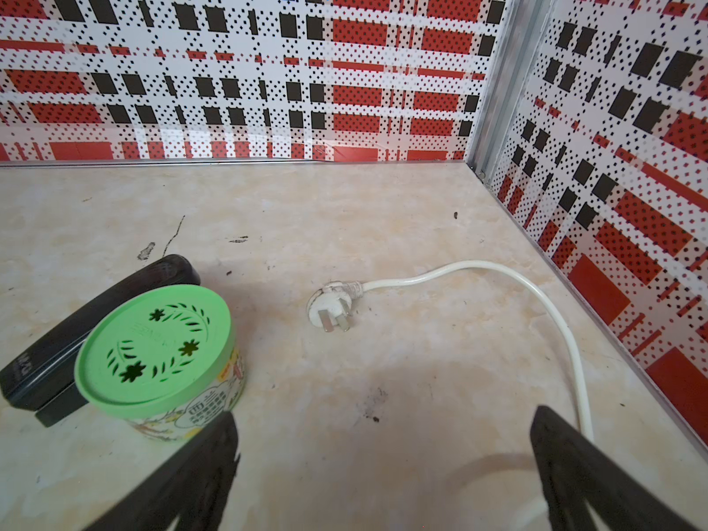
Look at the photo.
Q1. gripper pushed 10 centimetres where it points... still short of the green-lidded jar at (157, 350)?
A1. No

Q2. In the photo, does the green-lidded jar at (157, 350) appear to the left of the hand?
A2. Yes

